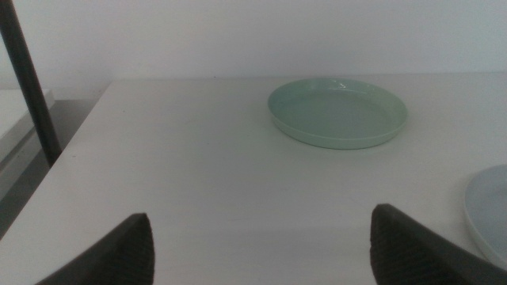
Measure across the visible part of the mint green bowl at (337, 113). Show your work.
Actual size ≈ 18.1 cm
Opposite edges: (269, 109), (406, 117)
Size in the image = sqrt((406 - 269)^2 + (117 - 109)^2) = 137 px
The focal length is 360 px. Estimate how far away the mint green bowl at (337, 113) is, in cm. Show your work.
Depth = focal length * actual size / size in the image = 360 * 18.1 / 137 = 47.6 cm
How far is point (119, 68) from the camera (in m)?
0.614
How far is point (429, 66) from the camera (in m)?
0.628
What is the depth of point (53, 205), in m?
0.355
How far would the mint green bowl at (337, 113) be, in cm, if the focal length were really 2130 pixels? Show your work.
Depth = focal length * actual size / size in the image = 2130 * 18.1 / 137 = 281.4 cm
